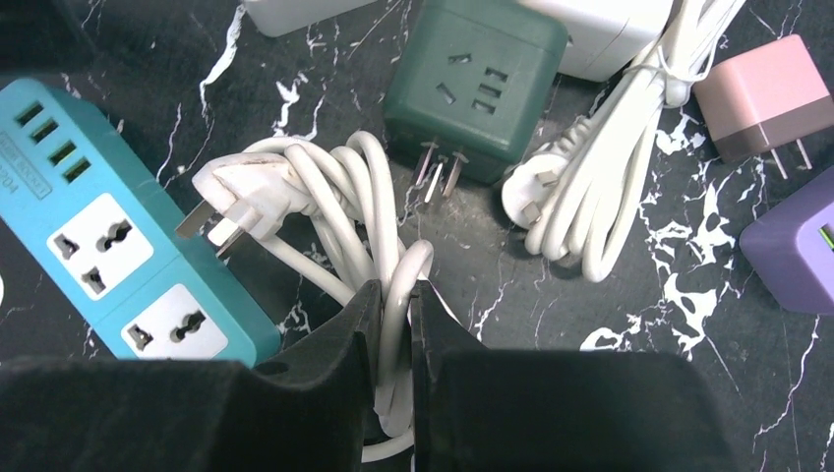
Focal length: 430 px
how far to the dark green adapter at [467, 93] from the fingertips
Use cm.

7.5 centimetres.

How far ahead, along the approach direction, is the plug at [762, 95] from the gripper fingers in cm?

8.4 centimetres.

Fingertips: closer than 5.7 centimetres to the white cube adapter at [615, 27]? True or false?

False.

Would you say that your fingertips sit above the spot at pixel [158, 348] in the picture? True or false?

True.

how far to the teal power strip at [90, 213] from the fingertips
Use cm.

13.6 centimetres.

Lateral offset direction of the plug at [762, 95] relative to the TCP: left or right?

Right.

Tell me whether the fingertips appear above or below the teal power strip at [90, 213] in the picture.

Below.

